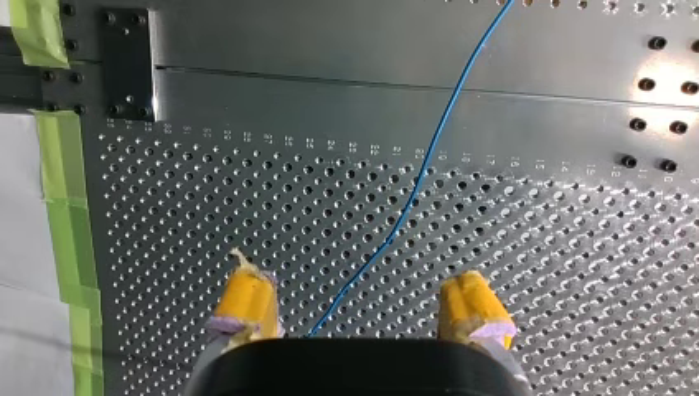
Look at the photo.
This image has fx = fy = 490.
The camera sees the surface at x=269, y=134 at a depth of 454 millimetres.
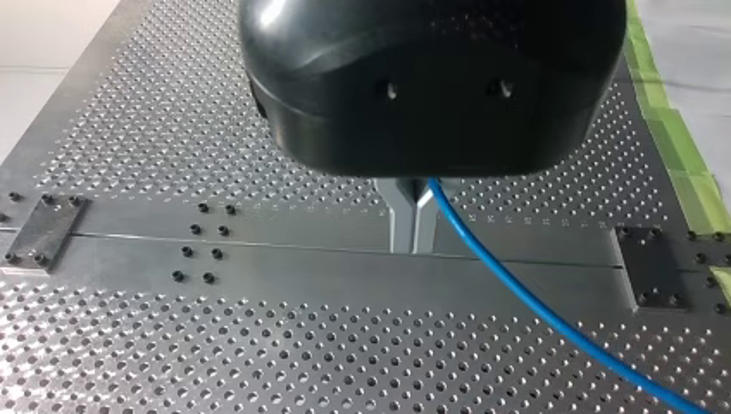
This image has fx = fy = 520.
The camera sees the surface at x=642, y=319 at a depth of 497 millimetres.
